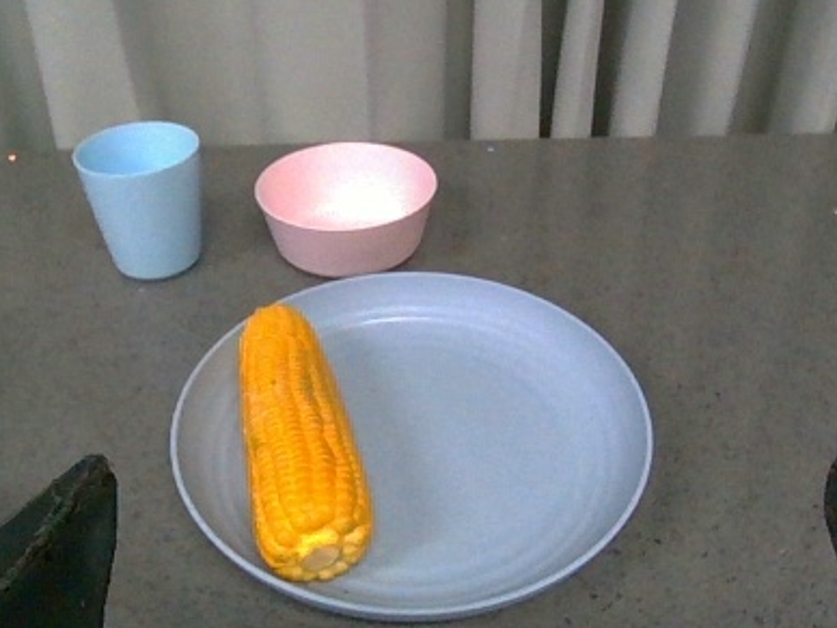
Between the corn @ (300,437) and the plate @ (505,426), the more distant from the lens is the plate.
Edge to edge, the corn @ (300,437) spans 4.7cm.
